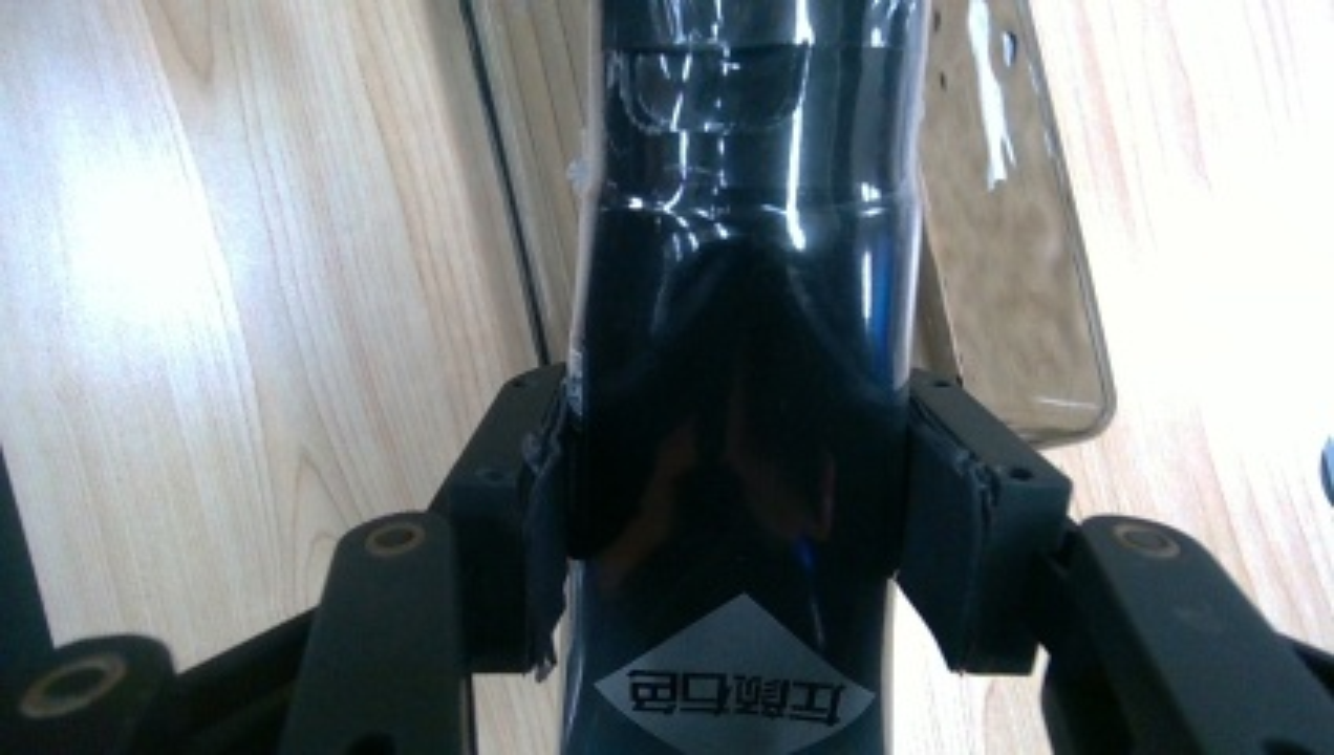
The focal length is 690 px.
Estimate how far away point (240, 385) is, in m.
0.246
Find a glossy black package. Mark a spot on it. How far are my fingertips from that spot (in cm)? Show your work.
Where the fingertips would meet: pixel (719, 416), depth ~ 11.2 cm
Glossy black package: pixel (737, 379), depth ~ 7.8 cm
Forward = object depth - fingertip depth = 7.8 - 11.2 = -3.4 cm
Right of the fingertips ~ -0.1 cm
Down from the fingertips ~ -0.6 cm
Distance = sqrt(forward**2 + right**2 + down**2) = sqrt((-3.4)**2 + (-0.1)**2 + (-0.6)**2) = 3.5 cm
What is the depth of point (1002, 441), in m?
0.079
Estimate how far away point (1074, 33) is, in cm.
26.9
